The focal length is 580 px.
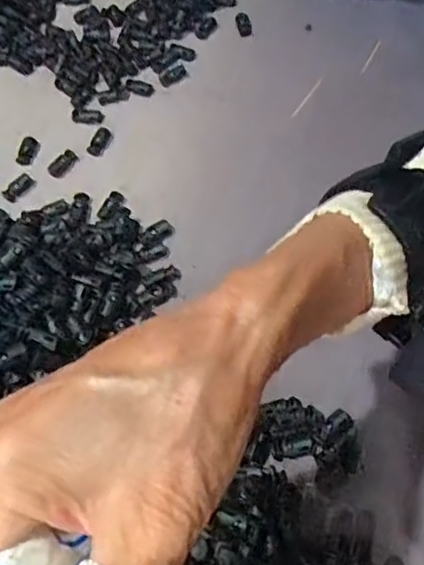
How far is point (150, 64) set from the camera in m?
0.576

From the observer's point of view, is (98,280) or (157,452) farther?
(98,280)

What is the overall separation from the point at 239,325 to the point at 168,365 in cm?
2.5

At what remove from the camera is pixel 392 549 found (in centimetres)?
35.3

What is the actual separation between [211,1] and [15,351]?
0.417m

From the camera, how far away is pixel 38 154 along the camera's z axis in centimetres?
53.8

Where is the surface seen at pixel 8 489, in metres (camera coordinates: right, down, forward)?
(-0.049, 0.049, 0.150)

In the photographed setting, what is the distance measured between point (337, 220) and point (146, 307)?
0.257m

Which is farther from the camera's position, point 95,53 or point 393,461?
point 95,53

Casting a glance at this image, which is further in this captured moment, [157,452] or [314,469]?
[314,469]

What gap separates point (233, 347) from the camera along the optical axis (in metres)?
0.168

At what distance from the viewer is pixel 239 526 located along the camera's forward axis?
1.170ft

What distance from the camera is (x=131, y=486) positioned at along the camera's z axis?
14.9 cm

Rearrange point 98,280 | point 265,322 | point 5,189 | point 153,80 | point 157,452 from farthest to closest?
point 153,80
point 5,189
point 98,280
point 265,322
point 157,452

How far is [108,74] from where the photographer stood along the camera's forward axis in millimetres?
573

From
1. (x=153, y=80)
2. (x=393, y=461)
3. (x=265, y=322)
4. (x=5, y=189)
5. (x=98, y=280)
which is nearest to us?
(x=265, y=322)

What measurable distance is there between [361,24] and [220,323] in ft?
1.915

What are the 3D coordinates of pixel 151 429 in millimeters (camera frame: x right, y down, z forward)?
(-15, 37, 154)

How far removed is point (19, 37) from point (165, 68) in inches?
6.49

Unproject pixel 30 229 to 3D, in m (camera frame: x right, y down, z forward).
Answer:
(-0.144, -0.044, 0.478)

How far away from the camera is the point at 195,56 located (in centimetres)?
58.8

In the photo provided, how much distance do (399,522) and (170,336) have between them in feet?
0.873

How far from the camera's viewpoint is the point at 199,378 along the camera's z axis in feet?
0.523
